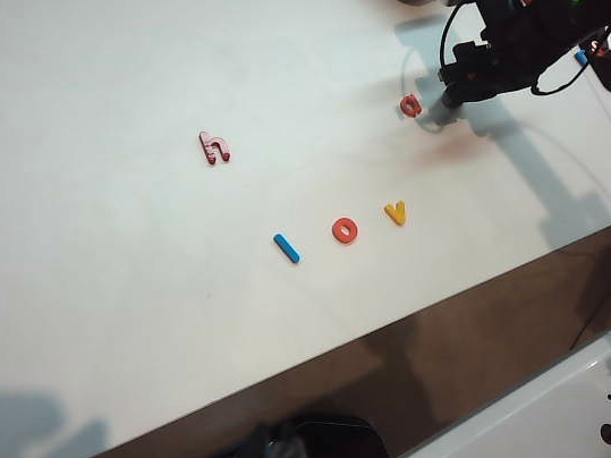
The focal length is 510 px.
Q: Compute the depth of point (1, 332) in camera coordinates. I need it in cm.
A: 38.8cm
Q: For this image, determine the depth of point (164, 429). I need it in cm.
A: 104.8cm
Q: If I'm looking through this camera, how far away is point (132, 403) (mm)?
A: 395mm
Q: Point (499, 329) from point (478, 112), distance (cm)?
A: 89.3cm
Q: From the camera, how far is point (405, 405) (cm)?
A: 119.5cm
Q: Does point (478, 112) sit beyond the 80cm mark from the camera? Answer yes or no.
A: no
